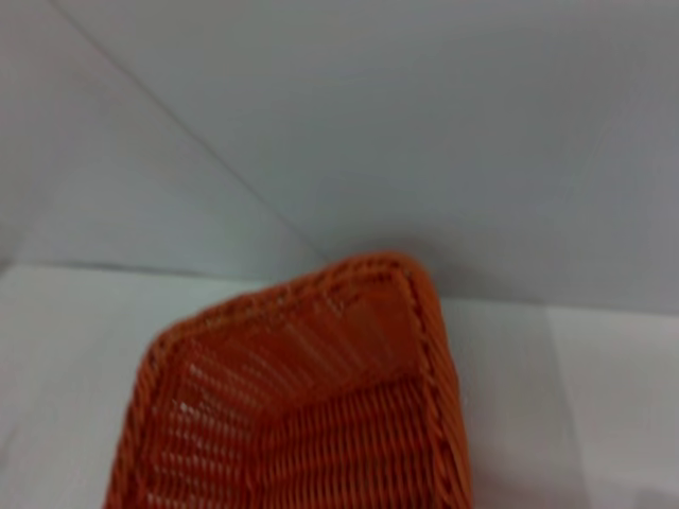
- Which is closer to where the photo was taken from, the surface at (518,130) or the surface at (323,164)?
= surface at (518,130)
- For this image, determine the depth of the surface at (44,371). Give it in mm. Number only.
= 669
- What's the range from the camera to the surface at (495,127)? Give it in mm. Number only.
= 286
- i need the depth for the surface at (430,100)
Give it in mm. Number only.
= 285
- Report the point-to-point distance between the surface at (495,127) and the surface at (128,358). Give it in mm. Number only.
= 444
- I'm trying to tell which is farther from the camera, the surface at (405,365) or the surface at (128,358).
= surface at (128,358)
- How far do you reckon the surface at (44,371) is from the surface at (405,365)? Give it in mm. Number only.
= 429
